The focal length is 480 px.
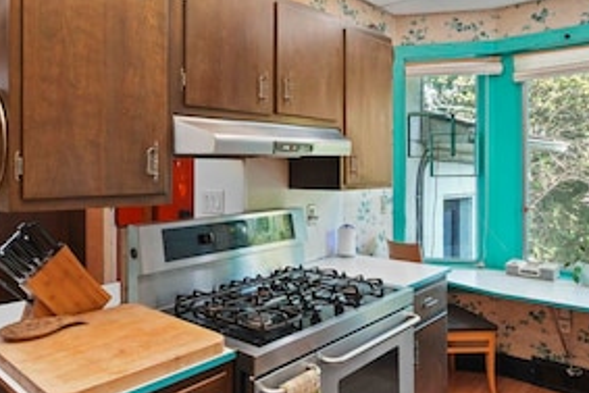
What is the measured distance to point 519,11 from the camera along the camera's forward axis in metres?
3.66

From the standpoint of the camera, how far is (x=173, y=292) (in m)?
1.81

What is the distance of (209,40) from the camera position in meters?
1.84

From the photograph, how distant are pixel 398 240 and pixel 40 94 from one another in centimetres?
304

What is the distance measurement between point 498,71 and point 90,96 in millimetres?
3114

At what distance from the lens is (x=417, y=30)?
383 centimetres

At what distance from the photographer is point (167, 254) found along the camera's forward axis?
178cm

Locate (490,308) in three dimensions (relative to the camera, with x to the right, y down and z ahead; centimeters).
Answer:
(134, 79, 377)

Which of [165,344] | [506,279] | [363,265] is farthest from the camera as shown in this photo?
[506,279]

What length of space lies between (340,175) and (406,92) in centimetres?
148

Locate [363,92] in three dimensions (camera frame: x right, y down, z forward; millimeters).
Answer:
(348, -598, 2778)

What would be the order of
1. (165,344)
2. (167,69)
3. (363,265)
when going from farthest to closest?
(363,265), (167,69), (165,344)

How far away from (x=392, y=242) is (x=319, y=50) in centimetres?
157

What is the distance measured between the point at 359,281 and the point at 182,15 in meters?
1.39

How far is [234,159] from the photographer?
235 cm

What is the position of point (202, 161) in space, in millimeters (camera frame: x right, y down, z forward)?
(-437, -167, 2132)

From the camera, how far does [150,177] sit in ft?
5.32

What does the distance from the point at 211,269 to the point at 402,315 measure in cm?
87

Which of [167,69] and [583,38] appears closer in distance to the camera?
[167,69]

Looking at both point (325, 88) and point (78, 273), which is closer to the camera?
point (78, 273)

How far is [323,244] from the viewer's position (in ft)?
10.2

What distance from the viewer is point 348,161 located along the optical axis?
2.68 meters
